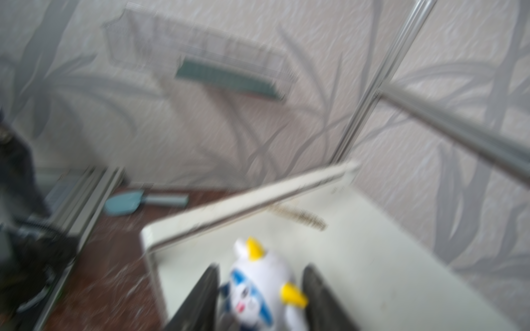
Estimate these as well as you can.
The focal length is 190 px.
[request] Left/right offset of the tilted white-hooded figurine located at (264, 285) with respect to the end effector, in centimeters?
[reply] 0.3 cm right
